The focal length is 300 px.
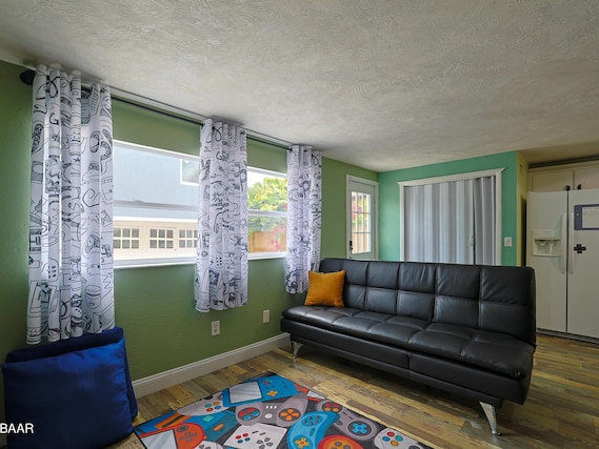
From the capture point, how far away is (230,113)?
252 centimetres

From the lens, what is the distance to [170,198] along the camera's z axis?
248 cm

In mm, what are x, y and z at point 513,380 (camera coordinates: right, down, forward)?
(1273, 932, 1850)

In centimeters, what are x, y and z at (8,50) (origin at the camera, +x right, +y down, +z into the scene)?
(-163, -97, 159)

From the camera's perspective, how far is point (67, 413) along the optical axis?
1.51 m

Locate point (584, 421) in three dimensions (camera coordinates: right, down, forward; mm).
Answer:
(1879, 1301, 2068)

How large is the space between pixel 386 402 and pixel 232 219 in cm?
193

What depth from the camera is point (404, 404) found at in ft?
7.31

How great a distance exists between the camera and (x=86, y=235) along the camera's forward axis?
1.89 m

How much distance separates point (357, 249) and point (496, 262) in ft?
5.77

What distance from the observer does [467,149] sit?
12.3 feet

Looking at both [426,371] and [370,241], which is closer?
[426,371]

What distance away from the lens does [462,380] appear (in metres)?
2.02

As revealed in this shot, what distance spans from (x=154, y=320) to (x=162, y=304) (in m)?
0.13

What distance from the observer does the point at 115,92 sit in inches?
81.6

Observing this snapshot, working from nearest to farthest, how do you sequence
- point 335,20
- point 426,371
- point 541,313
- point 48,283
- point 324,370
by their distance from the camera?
point 335,20 < point 48,283 < point 426,371 < point 324,370 < point 541,313

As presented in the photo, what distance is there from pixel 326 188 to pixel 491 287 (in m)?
2.16

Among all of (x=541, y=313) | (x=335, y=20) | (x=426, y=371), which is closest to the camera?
(x=335, y=20)

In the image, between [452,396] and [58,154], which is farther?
[452,396]

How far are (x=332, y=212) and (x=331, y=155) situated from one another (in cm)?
77

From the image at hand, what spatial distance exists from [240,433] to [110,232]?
1577 millimetres

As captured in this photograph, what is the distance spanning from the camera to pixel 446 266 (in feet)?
9.35

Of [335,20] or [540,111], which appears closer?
[335,20]
